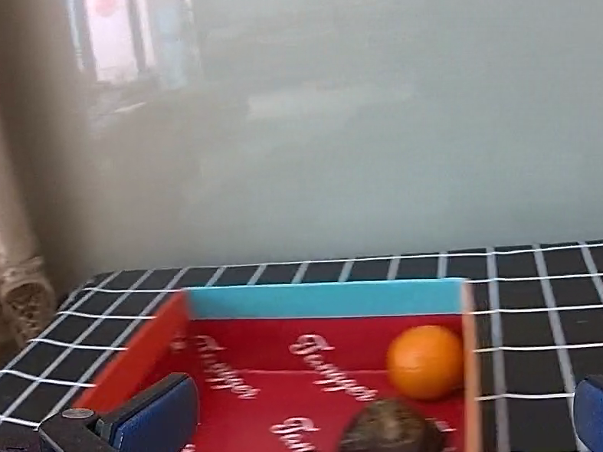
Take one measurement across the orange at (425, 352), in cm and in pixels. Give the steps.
True size ≈ 4.0 cm
Edge pixels: (425, 325), (425, 401)
Size in pixels = 401 - 325 = 76 px
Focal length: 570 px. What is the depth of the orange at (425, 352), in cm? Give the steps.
Distance from the camera = focal length * true size / size in pixels = 570 * 4.0 / 76 = 30.0 cm
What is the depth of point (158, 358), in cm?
29.2
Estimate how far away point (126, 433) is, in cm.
9.4
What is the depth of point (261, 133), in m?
0.513
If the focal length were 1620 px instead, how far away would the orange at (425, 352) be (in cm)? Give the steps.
Distance from the camera = focal length * true size / size in pixels = 1620 * 4.0 / 76 = 85.3 cm
